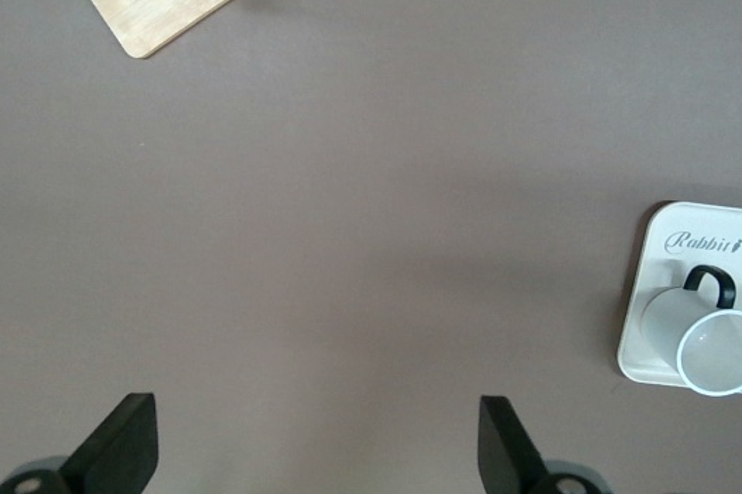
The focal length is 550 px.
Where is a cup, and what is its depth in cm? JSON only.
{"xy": [715, 346], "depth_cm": 61.5}
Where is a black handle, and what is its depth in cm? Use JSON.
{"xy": [728, 287], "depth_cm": 56.0}
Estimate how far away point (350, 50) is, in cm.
58.1
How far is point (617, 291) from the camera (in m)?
0.636
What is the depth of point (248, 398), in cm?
66.7
